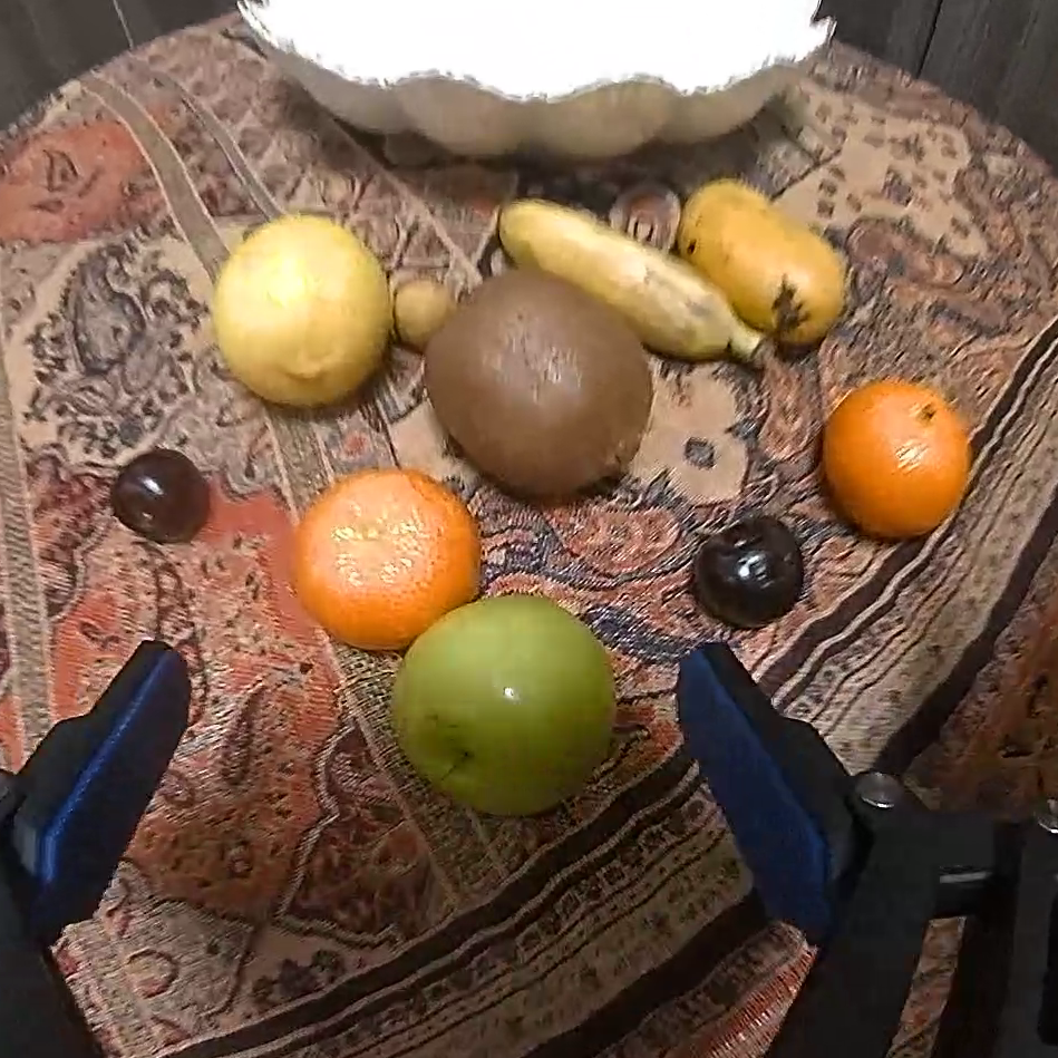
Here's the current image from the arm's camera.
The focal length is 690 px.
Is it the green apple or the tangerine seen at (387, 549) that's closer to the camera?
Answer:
green apple
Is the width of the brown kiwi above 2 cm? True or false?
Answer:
True
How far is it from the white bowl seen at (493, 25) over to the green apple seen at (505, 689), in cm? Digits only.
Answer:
36.1
